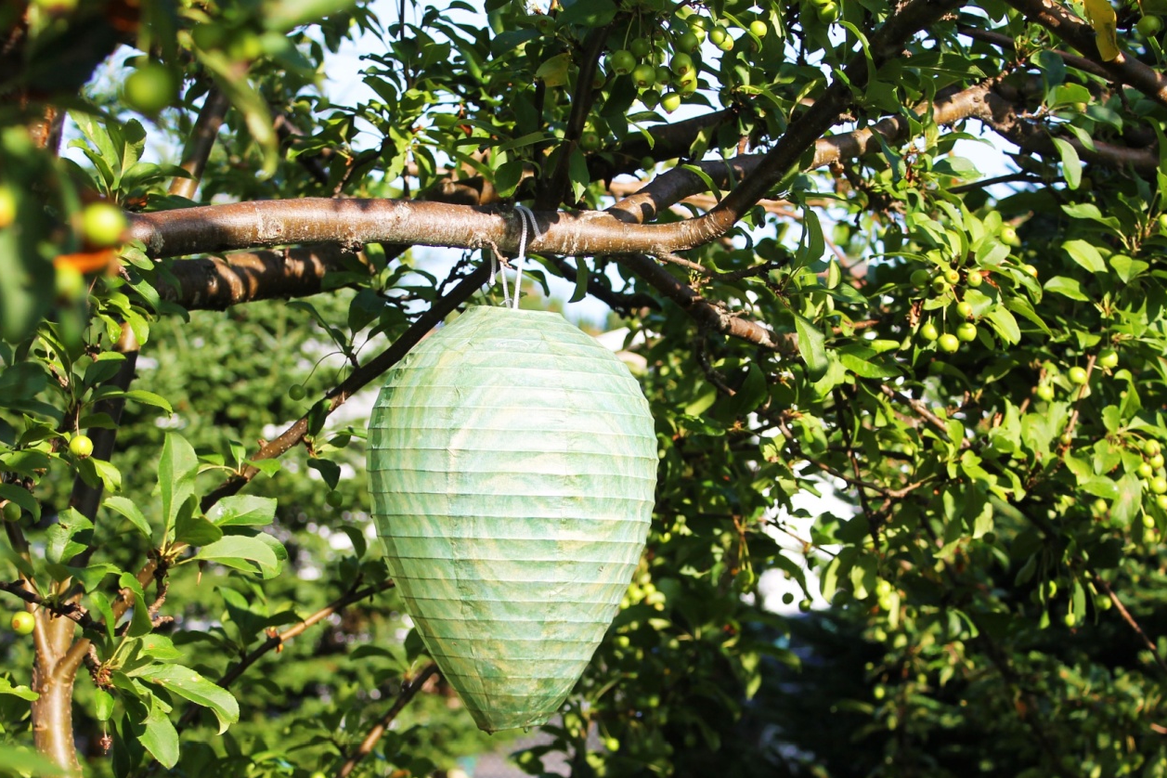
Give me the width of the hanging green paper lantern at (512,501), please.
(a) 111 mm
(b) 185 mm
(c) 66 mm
(b) 185 mm

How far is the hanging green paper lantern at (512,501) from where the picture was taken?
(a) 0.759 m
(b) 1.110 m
(b) 1.110 m

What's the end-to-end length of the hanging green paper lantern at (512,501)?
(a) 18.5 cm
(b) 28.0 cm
(b) 28.0 cm

